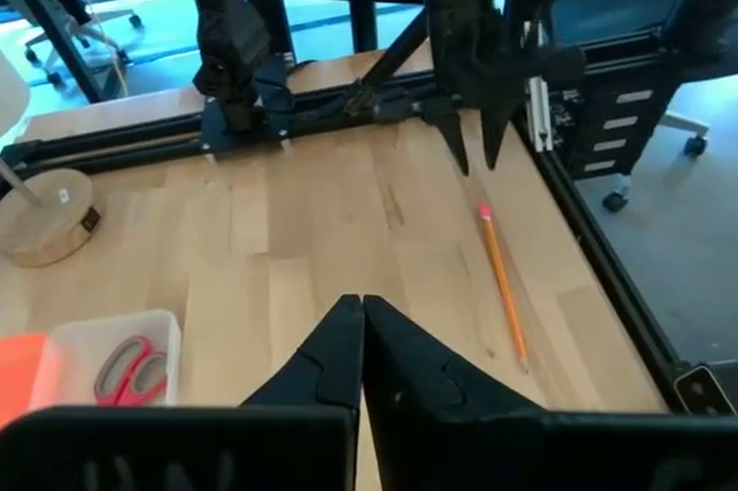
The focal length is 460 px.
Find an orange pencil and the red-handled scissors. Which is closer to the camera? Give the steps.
Orange pencil: pixel (483, 205), depth ≈ 52.5 cm
Red-handled scissors: pixel (131, 383), depth ≈ 44.4 cm
Compare the depths: 44.4 < 52.5
Closer to the camera: red-handled scissors
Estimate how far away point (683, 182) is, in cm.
146.8
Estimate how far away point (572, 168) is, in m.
0.724
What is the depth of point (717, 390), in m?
0.336
